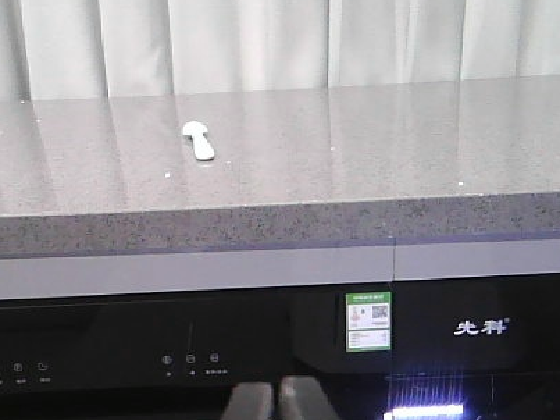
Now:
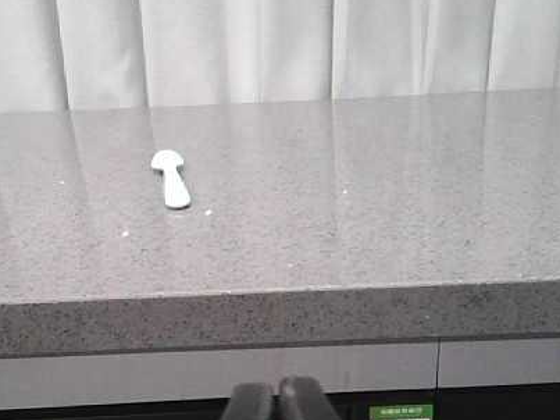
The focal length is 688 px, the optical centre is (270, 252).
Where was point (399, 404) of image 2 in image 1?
[366, 291]
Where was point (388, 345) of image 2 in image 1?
[358, 247]
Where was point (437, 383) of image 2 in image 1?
[393, 276]
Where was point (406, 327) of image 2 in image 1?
[370, 231]
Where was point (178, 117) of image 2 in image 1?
[200, 102]
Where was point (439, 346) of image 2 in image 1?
[394, 248]
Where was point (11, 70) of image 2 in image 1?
[60, 64]
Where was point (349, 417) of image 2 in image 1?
[332, 301]
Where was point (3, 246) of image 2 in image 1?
[79, 183]
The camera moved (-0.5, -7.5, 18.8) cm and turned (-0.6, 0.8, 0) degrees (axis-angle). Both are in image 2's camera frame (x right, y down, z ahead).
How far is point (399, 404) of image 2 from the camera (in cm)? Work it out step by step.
Match in image 1: (366, 291)
Lens distortion: small
Without the rotation = (366, 291) rotated by (0.6, -0.8, 0) degrees = (356, 284)
Shift in y = 284 - 404 = -120 px
Pixels from centre = 284 - 252 = 32 px
Depth = (focal length * move down - pixels from centre * move ahead) / shift = (688 * (-7.5) - 32 * 18.8) / (-120) = (-5160 - 601.6) / (-120) = -5761.6 / (-120) = 48.0 cm
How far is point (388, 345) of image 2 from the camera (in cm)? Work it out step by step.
Match in image 1: (358, 247)
Lens distortion: small
Without the rotation = (358, 247) rotated by (0.6, -0.8, 0) degrees = (348, 240)
Shift in y = 240 - 345 = -105 px
Pixels from centre = 240 - 252 = -12 px
Depth = (focal length * move down - pixels from centre * move ahead) / shift = (688 * (-7.5) - (-12) * 18.8) / (-105) = (-5160 - (-225.6)) / (-105) = -4934.4 / (-105) = 47.0 cm
